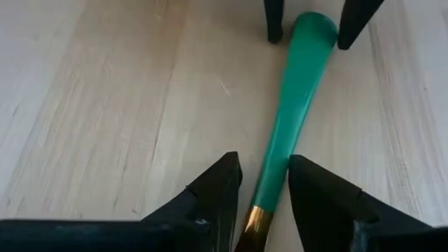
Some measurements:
Let me check the distance from the point at column 244, row 152 to the teal-green handle at column 290, row 108. Use a full sentence. -> As the crow flies, the point at column 244, row 152 to the teal-green handle at column 290, row 108 is 25 mm.
how far between the point at column 383, row 69 and the point at column 286, row 99
Use a full sentence. -> The estimated distance from the point at column 286, row 99 to the point at column 383, row 69 is 57 mm.
Could you check if the teal-green handle at column 290, row 108 is closer to the camera than 64 mm? Write 1 for yes and 0 for no. -> 0
